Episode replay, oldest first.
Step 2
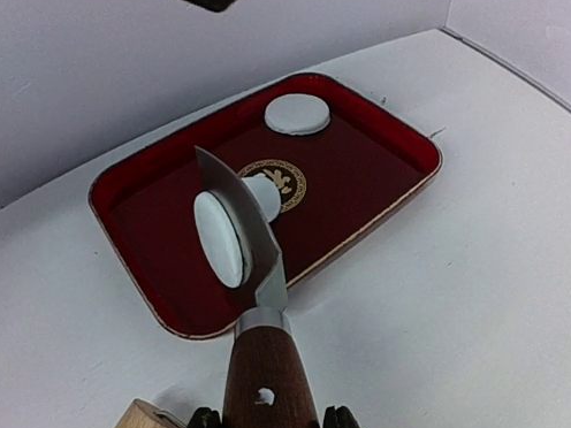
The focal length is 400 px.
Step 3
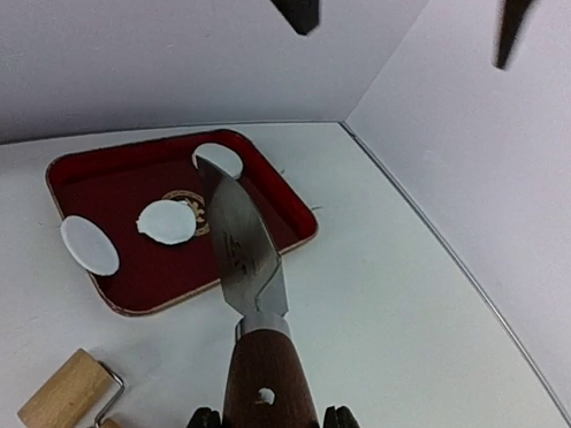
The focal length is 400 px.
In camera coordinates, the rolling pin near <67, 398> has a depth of 18.6 cm.
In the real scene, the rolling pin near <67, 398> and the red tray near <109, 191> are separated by 19.8 cm, point to point.
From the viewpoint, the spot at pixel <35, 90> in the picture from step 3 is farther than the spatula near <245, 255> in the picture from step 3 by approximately 14.2 cm.
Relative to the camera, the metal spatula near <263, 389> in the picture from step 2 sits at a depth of 8.9 cm.
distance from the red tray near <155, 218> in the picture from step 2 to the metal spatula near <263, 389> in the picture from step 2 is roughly 21.3 cm
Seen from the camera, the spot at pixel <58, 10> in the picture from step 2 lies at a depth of 24.5 cm.
